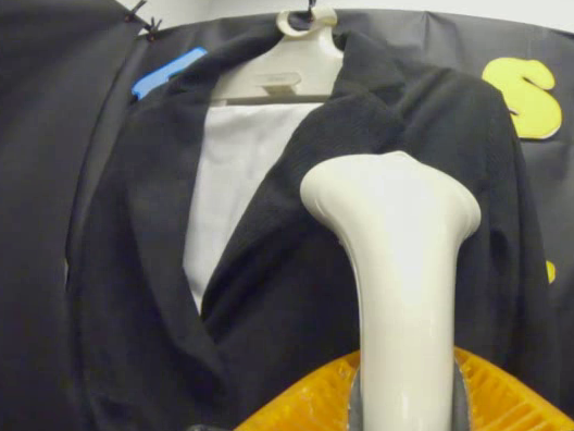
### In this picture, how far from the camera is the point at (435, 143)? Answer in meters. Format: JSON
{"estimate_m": 0.241}

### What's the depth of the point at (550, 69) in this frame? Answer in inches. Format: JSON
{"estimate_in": 24.4}

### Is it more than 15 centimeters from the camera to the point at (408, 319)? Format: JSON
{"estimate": false}

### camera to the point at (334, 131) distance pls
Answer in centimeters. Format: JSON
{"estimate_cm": 24.4}

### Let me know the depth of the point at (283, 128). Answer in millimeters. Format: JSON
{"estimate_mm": 275}

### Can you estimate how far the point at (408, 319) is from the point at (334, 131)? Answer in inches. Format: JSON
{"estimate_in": 6.8}

